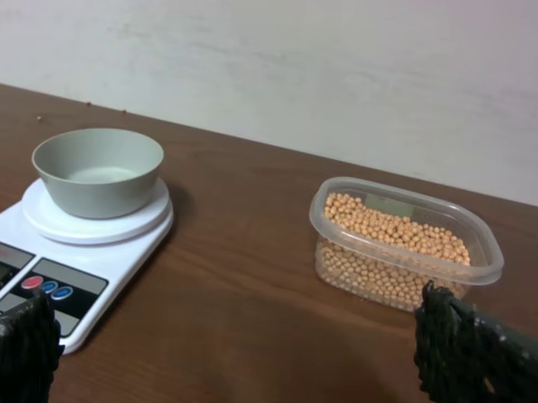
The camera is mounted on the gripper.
With the camera held level facing south, which way from centre lies the bowl at pixel 95,163, east or west?

east

Right or left: which direction should I push the bowl at pixel 95,163 to widen its gap from the photo's centre line?

left

When adding a border on one side to centre the white scale at pixel 38,247, which side gets the border, right or left?

left

